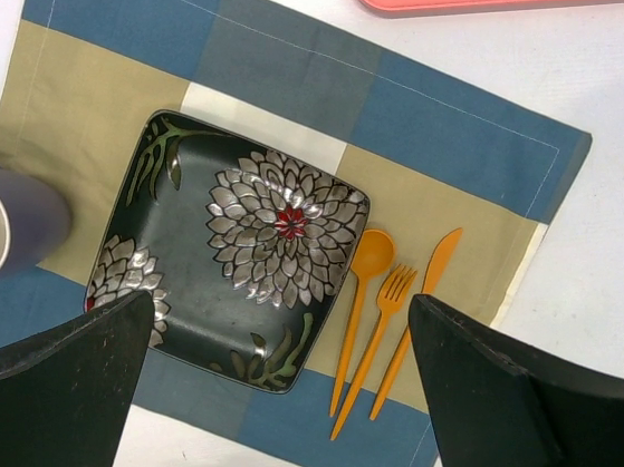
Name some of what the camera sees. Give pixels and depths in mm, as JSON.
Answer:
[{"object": "dark square flowered plate", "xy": [240, 250], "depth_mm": 368}, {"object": "orange spoon", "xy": [366, 278], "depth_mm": 375}]

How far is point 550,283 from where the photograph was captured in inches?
15.14

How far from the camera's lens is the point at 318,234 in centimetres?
36.4

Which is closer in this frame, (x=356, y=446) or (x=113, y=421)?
(x=113, y=421)

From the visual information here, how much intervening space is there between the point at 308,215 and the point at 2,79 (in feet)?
0.903

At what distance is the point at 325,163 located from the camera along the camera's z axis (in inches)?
14.43

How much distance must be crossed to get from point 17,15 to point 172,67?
0.428 ft

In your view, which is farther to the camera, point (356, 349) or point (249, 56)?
point (356, 349)

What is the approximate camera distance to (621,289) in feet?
1.270

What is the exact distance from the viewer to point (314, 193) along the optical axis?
0.358 meters

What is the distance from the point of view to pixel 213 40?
1.155 ft

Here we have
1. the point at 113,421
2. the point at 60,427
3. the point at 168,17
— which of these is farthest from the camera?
the point at 168,17

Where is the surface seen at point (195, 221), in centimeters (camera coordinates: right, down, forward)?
(-9.7, -1.0, 36.3)

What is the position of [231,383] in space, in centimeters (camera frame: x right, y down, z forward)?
(-7.3, 13.7, 38.7)

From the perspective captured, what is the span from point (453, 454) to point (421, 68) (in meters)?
0.318

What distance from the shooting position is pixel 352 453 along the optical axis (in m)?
0.398

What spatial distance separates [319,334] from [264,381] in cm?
6.3

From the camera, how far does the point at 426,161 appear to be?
0.368 m
